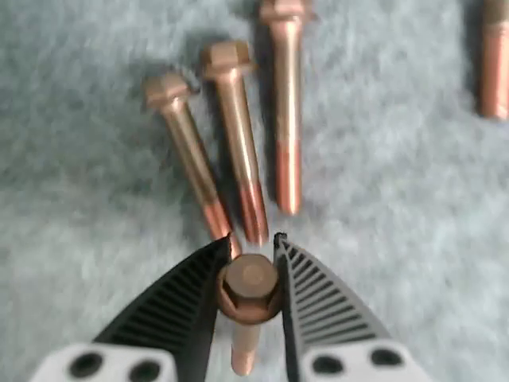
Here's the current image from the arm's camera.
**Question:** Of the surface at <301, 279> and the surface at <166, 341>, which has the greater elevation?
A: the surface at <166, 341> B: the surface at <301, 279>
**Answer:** A

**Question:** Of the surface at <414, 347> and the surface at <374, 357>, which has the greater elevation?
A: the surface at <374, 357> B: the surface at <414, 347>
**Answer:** A

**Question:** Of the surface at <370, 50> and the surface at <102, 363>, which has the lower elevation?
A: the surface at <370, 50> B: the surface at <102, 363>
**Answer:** A

